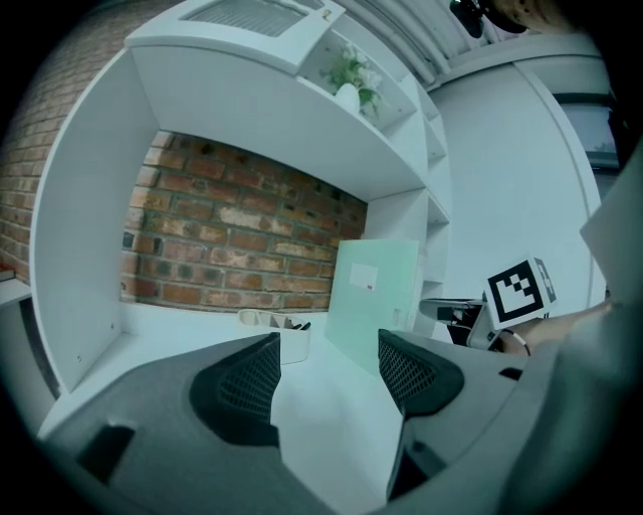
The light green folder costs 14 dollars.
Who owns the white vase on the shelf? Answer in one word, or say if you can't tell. Unknown
how far away is the folder at (375,302) from the camera in this shot
(in centimetres) Just the number. 35.1
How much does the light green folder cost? The light green folder costs 14 dollars.
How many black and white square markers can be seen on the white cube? One marker
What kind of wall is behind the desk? A brick wall
